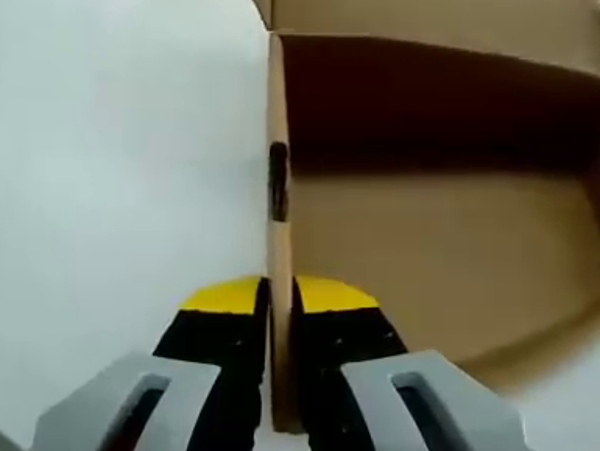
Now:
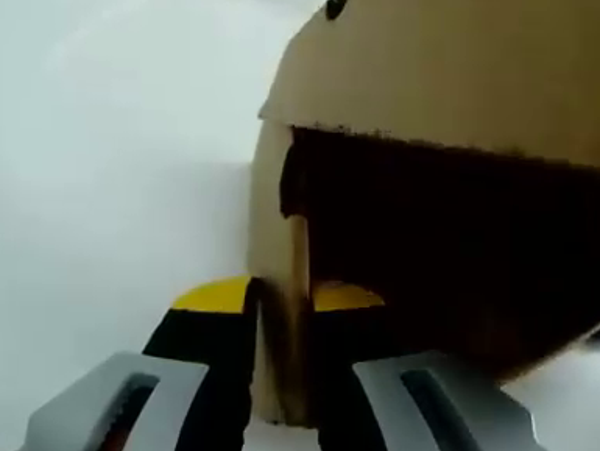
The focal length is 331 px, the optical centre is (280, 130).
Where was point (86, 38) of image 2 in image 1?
[89, 55]
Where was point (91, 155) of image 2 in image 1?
[114, 169]
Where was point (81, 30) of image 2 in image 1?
[83, 49]
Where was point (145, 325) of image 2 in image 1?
hidden
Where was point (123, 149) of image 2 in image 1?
[144, 155]
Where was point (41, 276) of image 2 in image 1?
[89, 294]
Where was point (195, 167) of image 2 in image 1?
[215, 159]
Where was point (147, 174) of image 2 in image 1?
[170, 175]
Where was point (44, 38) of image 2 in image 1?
[49, 66]
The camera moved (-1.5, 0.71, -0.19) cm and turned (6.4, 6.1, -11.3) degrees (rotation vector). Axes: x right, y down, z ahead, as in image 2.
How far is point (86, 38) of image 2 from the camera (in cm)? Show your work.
Same point in image 1: (89, 55)
Lens distortion: too large to triangulate
Depth by eye: about 26.3 cm
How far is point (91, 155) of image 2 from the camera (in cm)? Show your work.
Same point in image 1: (114, 169)
Lens distortion: too large to triangulate
Depth by eye: about 18.6 cm
